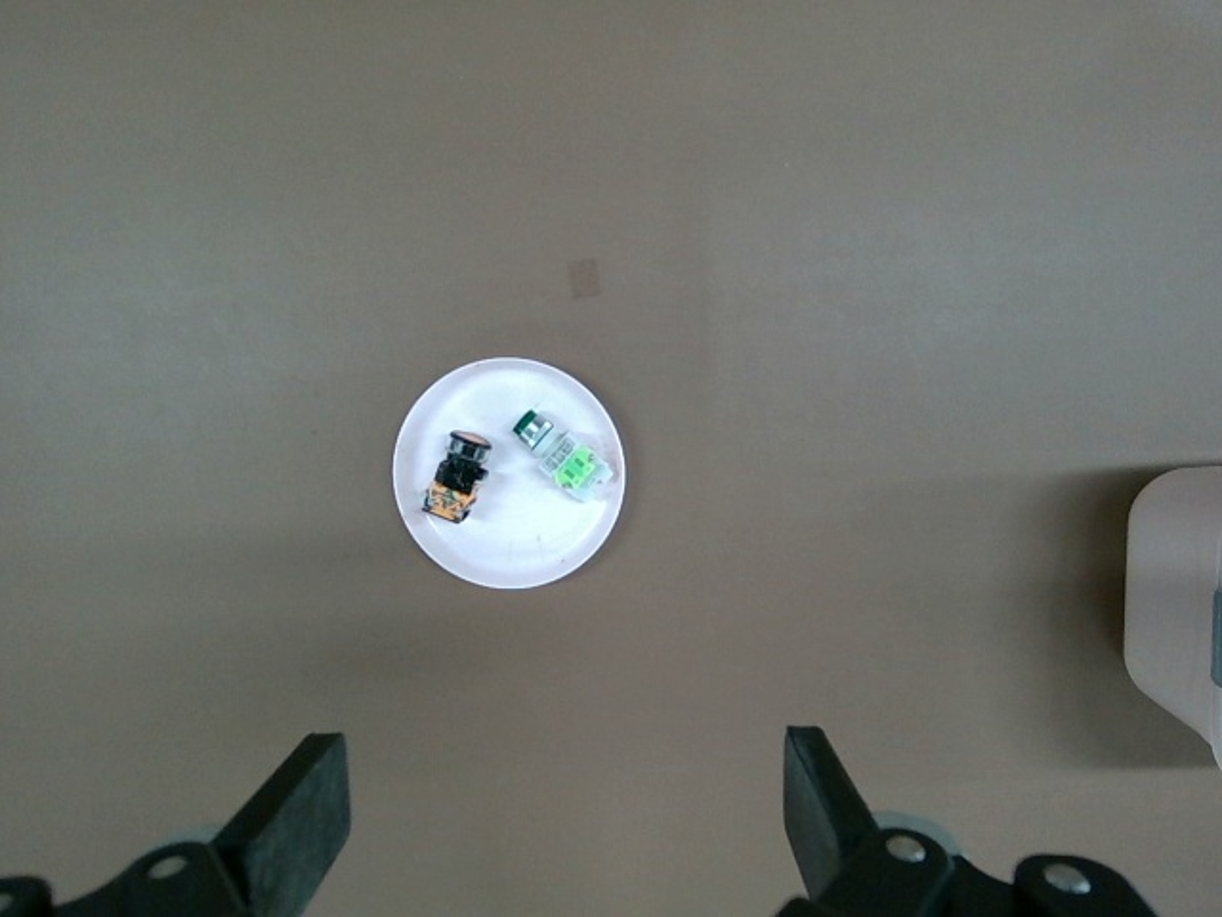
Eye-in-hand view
1. What's the range from the camera to the plate? (Unit: inches)
24.0
2. I'd like to know the width of the plate. (Unit: inches)
7.3
